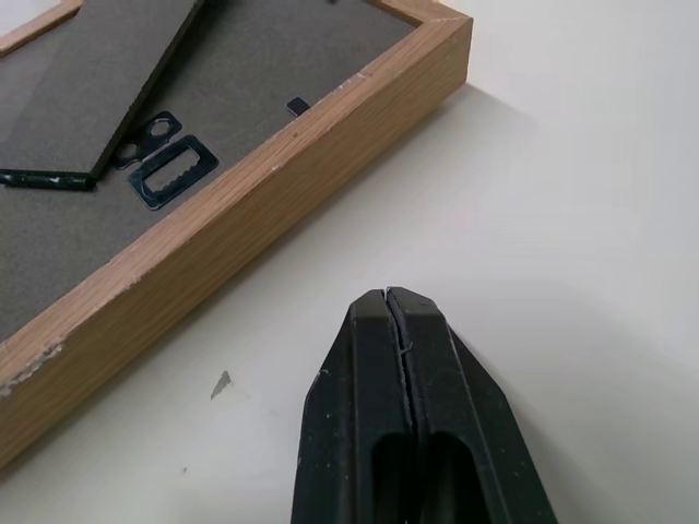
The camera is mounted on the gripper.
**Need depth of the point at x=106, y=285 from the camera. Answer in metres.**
Somewhere near 0.093 metres.

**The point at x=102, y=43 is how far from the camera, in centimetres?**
Around 15.0 centimetres.

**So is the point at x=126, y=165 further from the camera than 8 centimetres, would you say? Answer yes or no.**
yes

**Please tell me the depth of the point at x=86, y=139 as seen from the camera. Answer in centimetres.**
Estimated at 12.4 centimetres.

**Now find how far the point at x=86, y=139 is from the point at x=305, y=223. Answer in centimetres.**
approx 6.9 centimetres

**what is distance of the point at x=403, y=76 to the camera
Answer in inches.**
Approximately 4.4 inches.

